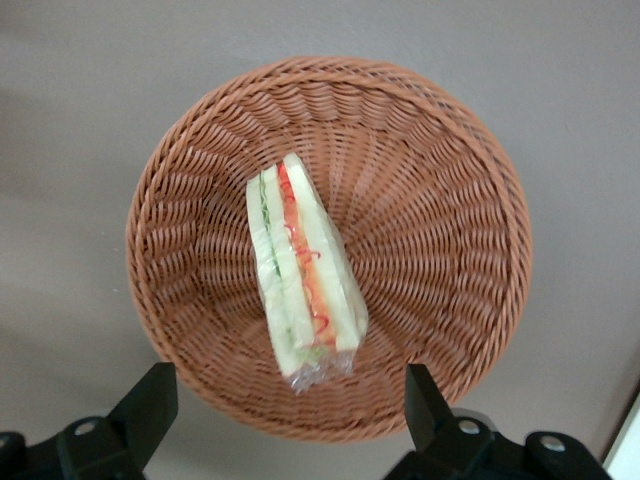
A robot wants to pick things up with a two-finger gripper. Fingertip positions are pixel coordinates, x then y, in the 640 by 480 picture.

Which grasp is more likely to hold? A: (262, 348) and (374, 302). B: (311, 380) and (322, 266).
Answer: A

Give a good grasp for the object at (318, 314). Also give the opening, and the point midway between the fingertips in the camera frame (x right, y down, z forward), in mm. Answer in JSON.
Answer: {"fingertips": [[259, 352], [376, 288]], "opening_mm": 84, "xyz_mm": [-4, 46, 236]}

